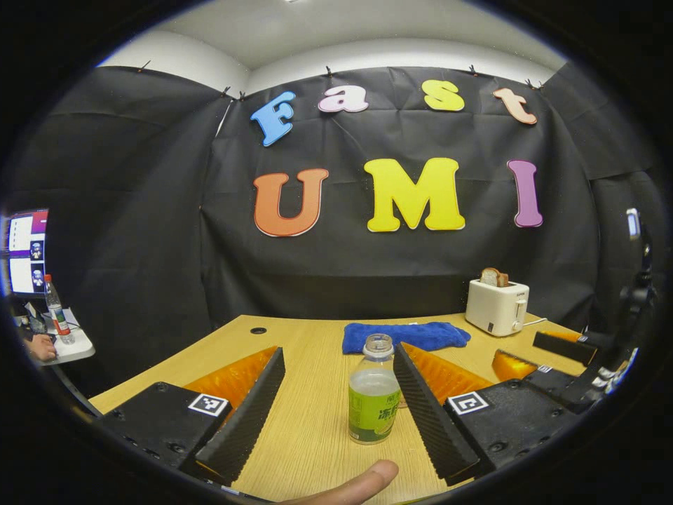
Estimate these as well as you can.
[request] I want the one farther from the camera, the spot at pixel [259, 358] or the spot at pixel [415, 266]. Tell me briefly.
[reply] The spot at pixel [415, 266], by depth.
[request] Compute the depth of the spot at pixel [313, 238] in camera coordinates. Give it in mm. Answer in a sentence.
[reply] That's 714 mm.
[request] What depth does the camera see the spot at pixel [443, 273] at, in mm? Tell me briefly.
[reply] About 650 mm from the camera.
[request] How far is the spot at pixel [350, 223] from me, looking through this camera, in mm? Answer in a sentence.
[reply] It's 694 mm away.
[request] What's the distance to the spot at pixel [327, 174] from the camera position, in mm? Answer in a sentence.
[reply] That's 718 mm.
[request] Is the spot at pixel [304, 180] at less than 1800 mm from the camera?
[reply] yep
